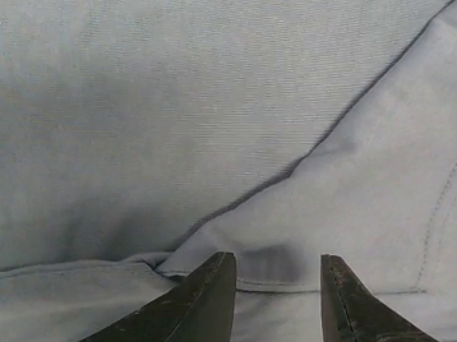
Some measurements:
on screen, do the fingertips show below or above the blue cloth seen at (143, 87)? Below.
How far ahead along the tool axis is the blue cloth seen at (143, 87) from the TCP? ~3.5 centimetres.
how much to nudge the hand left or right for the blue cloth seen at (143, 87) Left: 3.8 centimetres.
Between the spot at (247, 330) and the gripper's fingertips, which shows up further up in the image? The gripper's fingertips.
